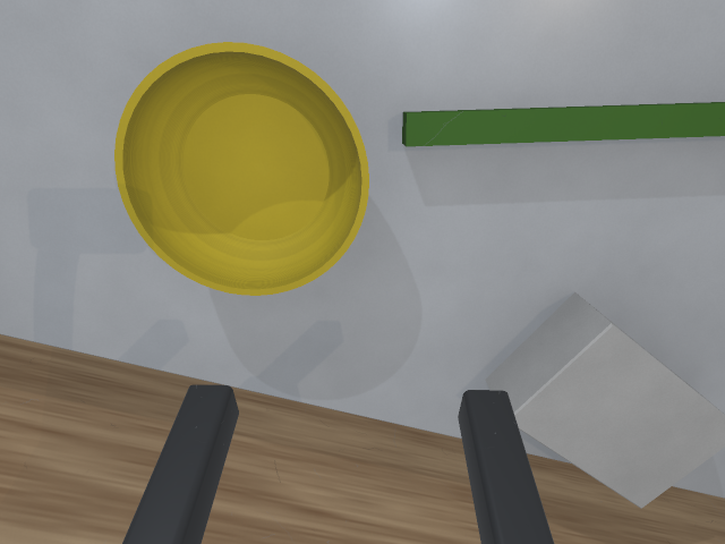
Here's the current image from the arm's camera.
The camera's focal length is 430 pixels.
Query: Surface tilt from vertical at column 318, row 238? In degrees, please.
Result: 38
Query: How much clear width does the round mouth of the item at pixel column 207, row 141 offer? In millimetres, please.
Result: 84
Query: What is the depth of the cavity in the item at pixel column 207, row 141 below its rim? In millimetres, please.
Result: 24
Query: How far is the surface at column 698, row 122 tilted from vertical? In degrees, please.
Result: 90
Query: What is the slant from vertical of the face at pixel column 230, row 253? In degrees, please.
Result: 40
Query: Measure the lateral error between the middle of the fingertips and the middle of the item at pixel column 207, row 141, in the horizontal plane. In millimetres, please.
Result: 62
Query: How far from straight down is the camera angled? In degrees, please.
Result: 23
